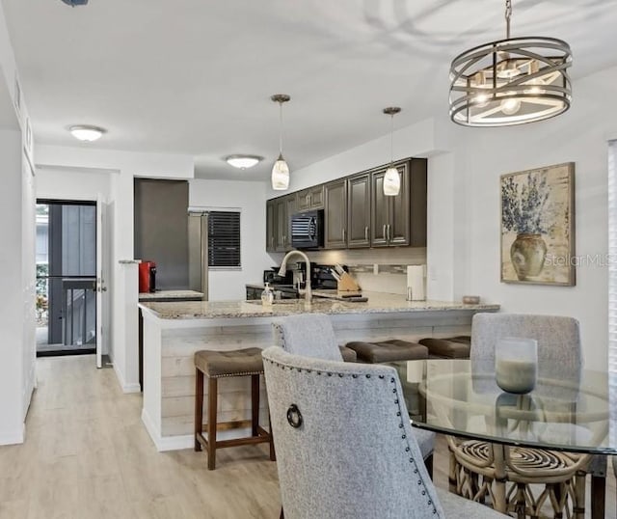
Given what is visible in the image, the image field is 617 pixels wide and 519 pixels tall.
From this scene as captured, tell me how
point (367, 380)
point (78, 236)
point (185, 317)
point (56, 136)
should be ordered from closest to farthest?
point (367, 380), point (185, 317), point (56, 136), point (78, 236)

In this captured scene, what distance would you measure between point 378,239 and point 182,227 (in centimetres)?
242

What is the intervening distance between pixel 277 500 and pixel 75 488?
112 centimetres

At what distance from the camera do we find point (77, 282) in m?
7.79

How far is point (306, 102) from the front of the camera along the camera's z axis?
4.34 metres

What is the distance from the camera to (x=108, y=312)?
7.47 metres

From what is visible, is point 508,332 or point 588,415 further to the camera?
point 508,332

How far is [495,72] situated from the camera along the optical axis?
2.05m

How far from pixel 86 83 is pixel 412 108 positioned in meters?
2.37

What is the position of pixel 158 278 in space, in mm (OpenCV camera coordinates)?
(-1703, 214, 6621)

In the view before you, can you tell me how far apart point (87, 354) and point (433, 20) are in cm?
639

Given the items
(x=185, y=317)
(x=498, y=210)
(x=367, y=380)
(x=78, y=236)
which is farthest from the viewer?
(x=78, y=236)

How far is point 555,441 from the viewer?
164 cm

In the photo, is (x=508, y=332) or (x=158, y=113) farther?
(x=158, y=113)

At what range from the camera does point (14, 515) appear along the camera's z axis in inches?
112

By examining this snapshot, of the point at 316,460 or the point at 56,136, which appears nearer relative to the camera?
the point at 316,460

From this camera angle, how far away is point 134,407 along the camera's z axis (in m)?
4.95

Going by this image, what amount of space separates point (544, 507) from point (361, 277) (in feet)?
13.4

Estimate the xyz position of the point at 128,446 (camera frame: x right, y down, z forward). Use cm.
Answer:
(-121, 125, 391)

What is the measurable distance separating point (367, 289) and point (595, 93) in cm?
349

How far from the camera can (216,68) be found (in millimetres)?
3582

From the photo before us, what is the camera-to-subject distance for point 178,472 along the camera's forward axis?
3.44 m

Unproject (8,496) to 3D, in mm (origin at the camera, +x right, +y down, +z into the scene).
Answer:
(-1590, 1253, 3086)
